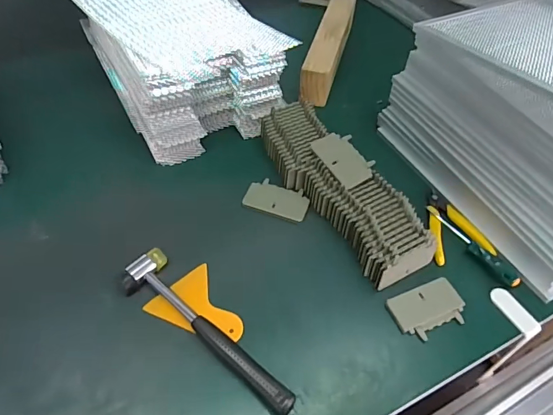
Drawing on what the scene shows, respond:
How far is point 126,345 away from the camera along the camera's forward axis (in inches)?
18.36

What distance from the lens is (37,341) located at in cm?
46.1

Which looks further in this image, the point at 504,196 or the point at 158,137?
the point at 158,137

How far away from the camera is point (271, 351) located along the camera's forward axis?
463mm

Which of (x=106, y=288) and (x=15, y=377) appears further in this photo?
(x=106, y=288)

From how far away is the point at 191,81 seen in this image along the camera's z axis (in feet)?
1.840

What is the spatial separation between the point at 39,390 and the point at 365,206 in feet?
1.324

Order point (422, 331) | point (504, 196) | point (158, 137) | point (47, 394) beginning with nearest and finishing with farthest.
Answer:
point (47, 394), point (422, 331), point (504, 196), point (158, 137)

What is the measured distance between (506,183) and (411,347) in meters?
0.231

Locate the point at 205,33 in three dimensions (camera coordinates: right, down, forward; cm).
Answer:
(-10.1, -25.0, 62.0)

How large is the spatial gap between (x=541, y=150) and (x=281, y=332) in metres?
0.350

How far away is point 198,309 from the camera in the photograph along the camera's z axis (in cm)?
47.8

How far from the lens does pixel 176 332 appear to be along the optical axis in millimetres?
473

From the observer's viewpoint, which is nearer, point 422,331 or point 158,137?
point 422,331

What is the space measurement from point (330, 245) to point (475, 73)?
27.3 cm

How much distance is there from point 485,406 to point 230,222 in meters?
0.421

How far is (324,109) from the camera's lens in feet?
2.399

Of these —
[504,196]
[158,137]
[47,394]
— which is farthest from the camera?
[158,137]

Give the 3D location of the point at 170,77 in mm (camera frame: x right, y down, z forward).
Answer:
(-135, -165, 549)

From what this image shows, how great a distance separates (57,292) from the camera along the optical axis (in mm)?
491

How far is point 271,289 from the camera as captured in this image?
0.516 m

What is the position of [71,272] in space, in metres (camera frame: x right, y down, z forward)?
(-0.240, 0.076, 0.506)

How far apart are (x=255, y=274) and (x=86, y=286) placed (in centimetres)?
19.6
